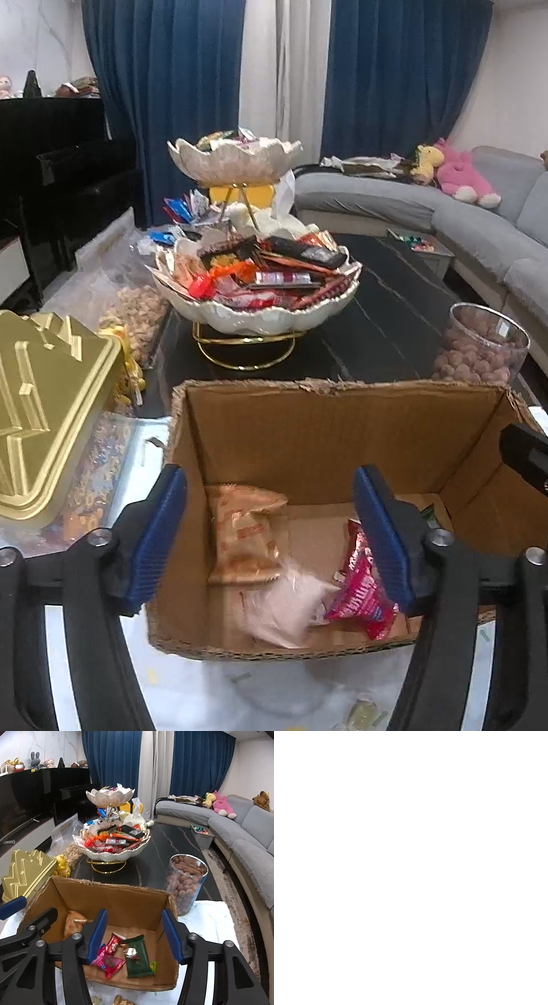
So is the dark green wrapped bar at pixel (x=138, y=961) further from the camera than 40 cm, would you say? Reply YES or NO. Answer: NO
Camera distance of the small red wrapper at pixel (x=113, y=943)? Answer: 24.5 cm
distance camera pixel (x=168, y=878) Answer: 31.3 cm
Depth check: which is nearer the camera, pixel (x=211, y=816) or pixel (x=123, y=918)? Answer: pixel (x=123, y=918)
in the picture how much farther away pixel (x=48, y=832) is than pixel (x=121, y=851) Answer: 86.7 cm
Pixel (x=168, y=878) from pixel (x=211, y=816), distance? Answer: 168.2 cm
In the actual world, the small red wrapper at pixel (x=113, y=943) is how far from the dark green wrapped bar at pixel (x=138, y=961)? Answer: 6.9 cm
